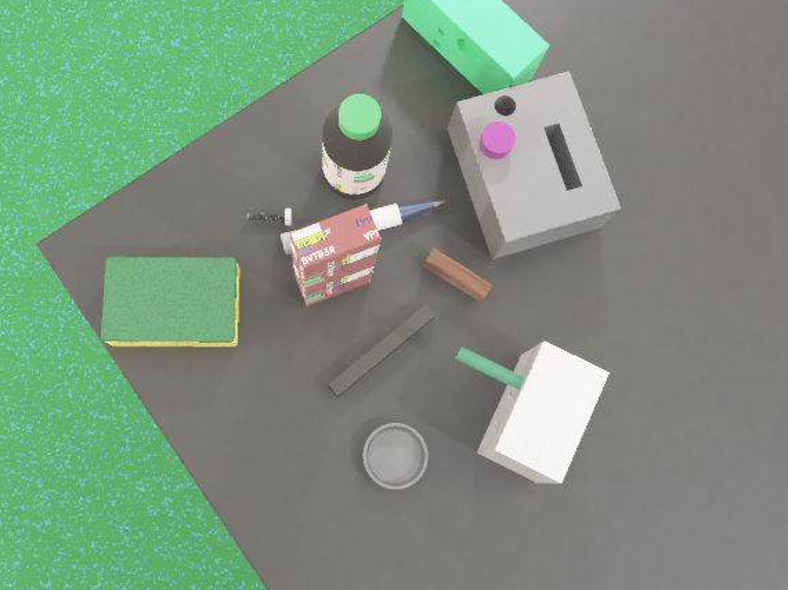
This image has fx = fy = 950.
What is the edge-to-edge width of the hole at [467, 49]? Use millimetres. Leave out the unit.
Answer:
23
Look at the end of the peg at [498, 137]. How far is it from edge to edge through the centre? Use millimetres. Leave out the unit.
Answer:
26
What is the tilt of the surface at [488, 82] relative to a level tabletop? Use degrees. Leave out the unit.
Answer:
90
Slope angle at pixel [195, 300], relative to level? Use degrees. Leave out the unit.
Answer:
0
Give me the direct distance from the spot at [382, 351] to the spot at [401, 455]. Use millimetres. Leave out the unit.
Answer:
82
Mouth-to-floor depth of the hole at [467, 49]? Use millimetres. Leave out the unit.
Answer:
6
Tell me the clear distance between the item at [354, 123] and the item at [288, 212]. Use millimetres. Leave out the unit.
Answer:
37
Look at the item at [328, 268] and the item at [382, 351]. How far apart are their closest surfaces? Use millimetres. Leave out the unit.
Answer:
44
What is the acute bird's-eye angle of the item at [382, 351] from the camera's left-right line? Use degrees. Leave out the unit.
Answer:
40
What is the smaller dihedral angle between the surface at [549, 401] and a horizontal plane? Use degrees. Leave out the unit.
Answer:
0
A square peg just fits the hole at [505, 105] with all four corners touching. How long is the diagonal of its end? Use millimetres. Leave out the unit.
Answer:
17
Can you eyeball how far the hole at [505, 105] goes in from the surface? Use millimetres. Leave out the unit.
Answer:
27
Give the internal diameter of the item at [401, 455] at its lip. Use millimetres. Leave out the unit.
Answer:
46
